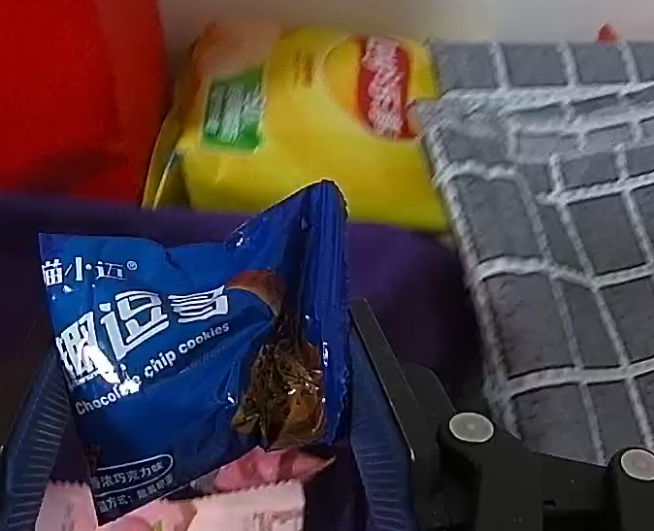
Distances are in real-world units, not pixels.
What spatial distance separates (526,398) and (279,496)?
8.3cm

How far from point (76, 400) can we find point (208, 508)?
9.5cm

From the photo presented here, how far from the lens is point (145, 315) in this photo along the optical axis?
0.10 meters

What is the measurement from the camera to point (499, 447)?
83mm

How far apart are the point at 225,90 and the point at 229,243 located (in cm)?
16.7

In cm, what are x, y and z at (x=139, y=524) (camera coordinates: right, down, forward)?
(-5.4, 8.4, 17.0)

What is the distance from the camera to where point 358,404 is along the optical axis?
103 millimetres

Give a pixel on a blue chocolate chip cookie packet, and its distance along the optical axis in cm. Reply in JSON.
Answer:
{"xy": [196, 343], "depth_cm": 9.8}

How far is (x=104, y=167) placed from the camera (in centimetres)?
23.3

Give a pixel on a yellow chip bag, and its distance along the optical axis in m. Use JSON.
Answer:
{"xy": [312, 110], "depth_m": 0.264}

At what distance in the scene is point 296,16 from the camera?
311 mm

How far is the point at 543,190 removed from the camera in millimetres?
259

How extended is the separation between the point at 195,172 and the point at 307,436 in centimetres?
16.6

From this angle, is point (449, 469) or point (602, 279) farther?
point (602, 279)

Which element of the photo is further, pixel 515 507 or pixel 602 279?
pixel 602 279

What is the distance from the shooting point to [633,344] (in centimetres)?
23.2

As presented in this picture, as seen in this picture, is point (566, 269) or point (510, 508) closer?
point (510, 508)

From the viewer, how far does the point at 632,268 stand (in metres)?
0.25

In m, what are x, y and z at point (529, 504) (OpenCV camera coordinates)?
(0.027, 0.032, 0.071)
